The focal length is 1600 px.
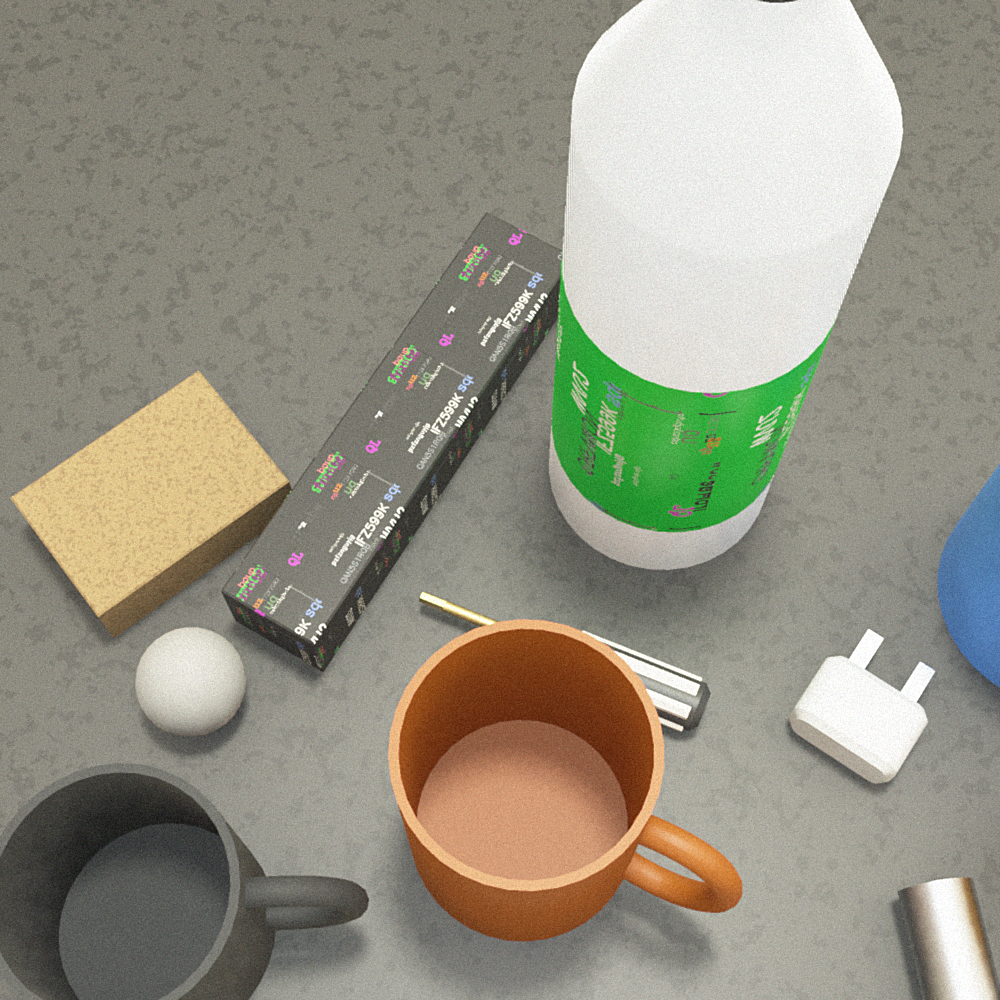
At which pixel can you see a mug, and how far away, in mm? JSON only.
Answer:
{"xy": [144, 894], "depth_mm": 574}

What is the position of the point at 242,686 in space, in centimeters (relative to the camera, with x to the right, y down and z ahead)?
(-9.4, 6.8, 58.4)

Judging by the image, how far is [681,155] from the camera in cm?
39.7

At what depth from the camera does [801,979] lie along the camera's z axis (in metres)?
0.566

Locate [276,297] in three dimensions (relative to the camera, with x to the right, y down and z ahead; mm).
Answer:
(-94, -85, 672)

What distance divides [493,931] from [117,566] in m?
0.192

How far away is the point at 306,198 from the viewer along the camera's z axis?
0.691m

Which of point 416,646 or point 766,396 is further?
point 416,646

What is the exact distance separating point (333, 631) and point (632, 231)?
23.1cm

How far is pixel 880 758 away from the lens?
1.875 ft

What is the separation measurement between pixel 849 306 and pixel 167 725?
325mm

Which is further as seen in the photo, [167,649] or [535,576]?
[535,576]

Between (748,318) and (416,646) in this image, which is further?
(416,646)

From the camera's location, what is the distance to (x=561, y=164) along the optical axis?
69.7cm

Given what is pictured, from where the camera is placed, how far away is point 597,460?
0.556 meters

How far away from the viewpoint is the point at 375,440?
60.7 centimetres

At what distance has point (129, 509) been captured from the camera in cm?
60.5

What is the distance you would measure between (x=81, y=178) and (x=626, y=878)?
380 mm
